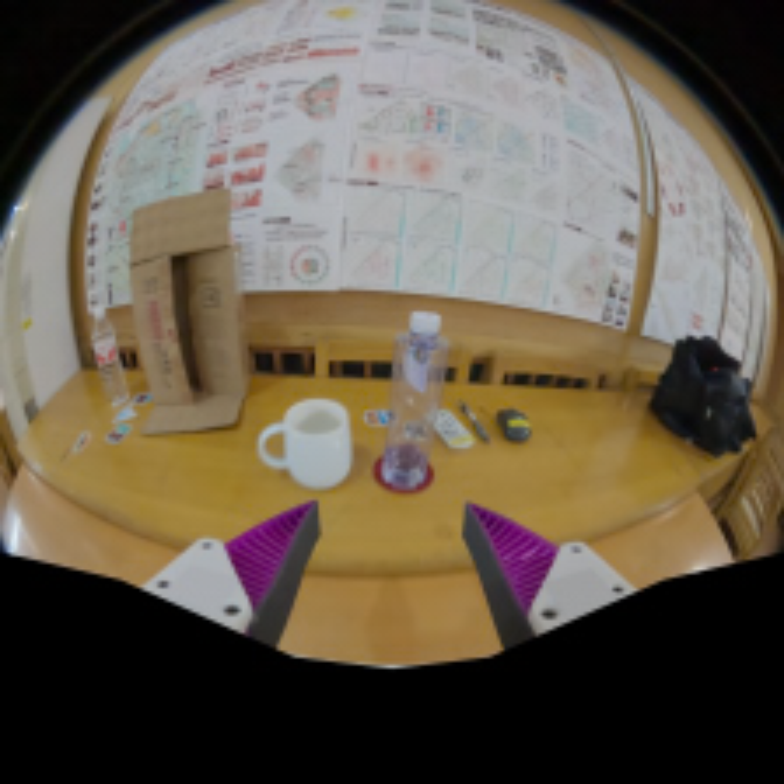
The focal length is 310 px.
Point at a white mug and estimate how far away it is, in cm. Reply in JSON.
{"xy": [323, 449], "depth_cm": 35.3}
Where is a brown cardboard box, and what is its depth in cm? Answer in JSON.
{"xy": [190, 320], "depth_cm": 48.6}
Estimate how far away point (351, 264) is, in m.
0.605
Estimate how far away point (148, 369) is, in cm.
46.1
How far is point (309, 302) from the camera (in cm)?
65.7
